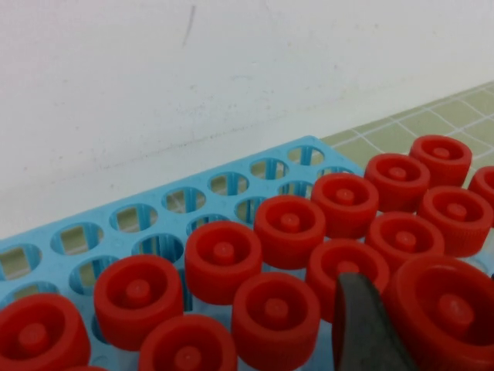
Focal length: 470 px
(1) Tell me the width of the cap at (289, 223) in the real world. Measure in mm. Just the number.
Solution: 25
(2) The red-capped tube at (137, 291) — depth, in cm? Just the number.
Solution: 15.3
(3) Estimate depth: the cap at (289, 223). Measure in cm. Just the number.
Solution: 18.1
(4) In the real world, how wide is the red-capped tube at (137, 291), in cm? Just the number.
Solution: 3.0
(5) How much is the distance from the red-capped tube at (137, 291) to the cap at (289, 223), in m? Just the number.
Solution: 0.062
